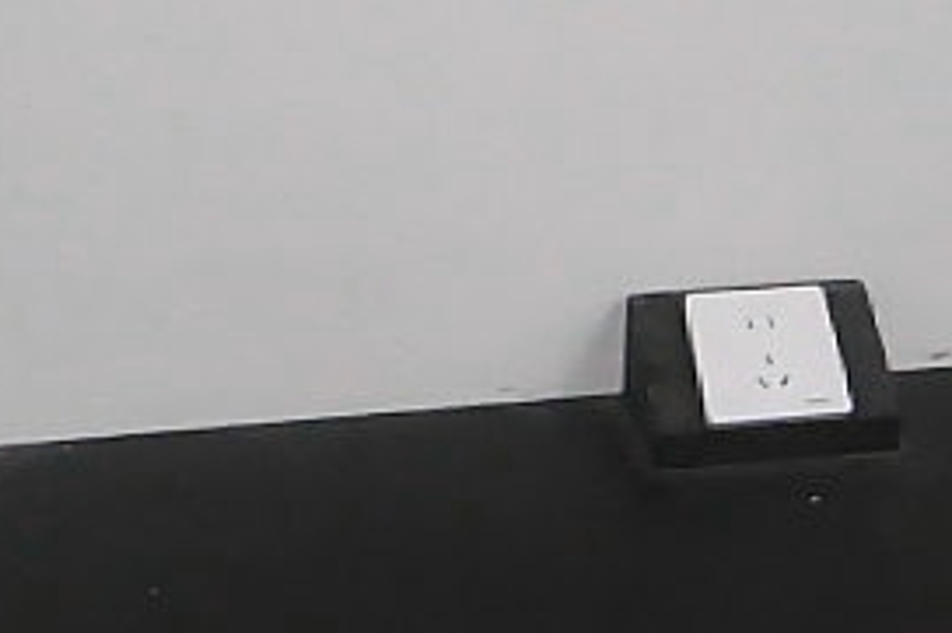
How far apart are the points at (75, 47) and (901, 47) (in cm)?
45.9
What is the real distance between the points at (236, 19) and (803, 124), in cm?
32.8
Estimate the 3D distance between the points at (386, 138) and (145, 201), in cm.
13.8
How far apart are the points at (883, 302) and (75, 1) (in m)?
0.50
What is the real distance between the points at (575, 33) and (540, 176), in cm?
8.7
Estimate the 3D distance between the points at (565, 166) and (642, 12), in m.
0.10
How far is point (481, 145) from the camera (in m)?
0.98
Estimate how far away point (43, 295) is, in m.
0.97
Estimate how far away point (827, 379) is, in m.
0.98
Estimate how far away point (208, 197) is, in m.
0.96
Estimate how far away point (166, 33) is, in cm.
91.6
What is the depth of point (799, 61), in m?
0.98
